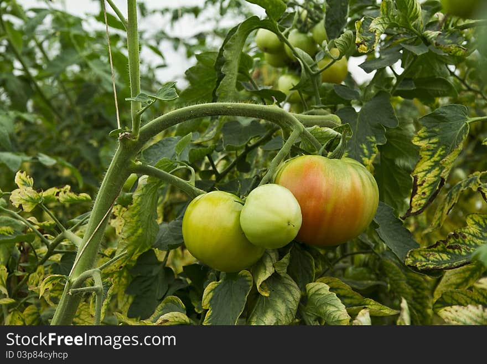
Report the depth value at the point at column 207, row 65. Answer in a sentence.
Looking through the camera, the point at column 207, row 65 is about 0.800 m away.
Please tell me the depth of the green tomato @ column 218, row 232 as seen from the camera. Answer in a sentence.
Measured from the camera, the green tomato @ column 218, row 232 is 0.613 m away.
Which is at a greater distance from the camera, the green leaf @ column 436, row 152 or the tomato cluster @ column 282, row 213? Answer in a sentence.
In terms of distance to the camera, between the green leaf @ column 436, row 152 and the tomato cluster @ column 282, row 213 the larger belongs to the green leaf.
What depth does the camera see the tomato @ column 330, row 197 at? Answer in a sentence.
The tomato @ column 330, row 197 sits 0.619 m from the camera.
